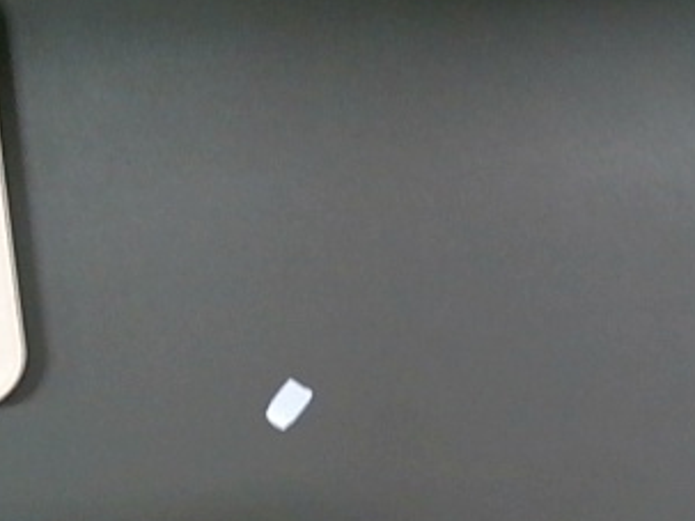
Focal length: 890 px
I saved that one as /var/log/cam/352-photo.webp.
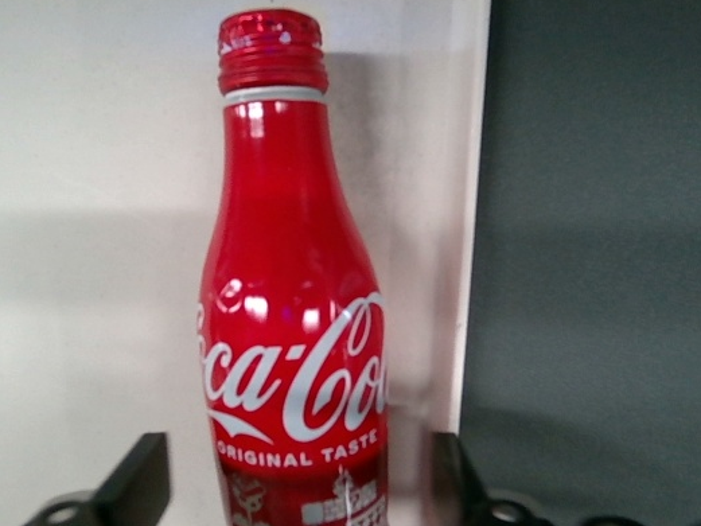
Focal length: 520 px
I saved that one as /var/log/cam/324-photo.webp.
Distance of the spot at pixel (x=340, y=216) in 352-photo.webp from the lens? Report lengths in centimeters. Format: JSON {"answer_cm": 55.4}
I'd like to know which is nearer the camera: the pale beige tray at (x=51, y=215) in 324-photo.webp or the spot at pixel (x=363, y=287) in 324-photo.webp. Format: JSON {"answer": "spot at pixel (x=363, y=287) in 324-photo.webp"}
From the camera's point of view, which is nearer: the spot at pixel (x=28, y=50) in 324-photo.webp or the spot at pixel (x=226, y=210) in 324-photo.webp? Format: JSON {"answer": "spot at pixel (x=226, y=210) in 324-photo.webp"}
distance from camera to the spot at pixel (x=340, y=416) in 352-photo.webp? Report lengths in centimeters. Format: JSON {"answer_cm": 55.3}
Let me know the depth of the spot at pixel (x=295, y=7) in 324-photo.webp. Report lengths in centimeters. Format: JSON {"answer_cm": 16.7}
